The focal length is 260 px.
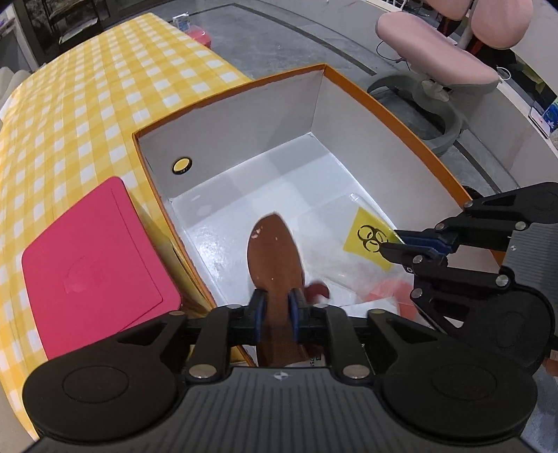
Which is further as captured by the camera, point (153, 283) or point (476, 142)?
point (476, 142)

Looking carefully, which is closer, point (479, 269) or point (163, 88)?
point (479, 269)

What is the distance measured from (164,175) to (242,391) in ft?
0.78

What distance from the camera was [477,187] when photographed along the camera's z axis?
827 millimetres

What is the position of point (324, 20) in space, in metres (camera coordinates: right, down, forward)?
(0.288, -1.316, 1.262)

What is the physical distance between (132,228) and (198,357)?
0.12 meters

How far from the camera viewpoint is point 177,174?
0.831 feet

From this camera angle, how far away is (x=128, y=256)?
13.8 cm

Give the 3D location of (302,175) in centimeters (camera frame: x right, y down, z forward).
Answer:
(2.8, -6.0, 30.3)

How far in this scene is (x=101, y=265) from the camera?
0.13 m

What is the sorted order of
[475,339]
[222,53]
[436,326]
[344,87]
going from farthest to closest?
[222,53] > [344,87] > [436,326] > [475,339]

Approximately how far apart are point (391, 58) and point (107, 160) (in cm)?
140.4

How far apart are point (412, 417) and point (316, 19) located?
189.8 cm

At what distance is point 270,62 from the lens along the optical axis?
3.491 feet

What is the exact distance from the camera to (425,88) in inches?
34.23

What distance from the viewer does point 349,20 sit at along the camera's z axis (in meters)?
1.14

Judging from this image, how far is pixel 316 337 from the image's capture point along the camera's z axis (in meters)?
0.09

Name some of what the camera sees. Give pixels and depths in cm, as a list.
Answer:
- open orange box [223, 101]: 21.1 cm
- bag [370, 241]: 19.1 cm
- pink-red flat box [90, 258]: 13.5 cm
- pink office chair [437, 59]: 51.6 cm
- yellow checked cloth [87, 87]: 38.6 cm
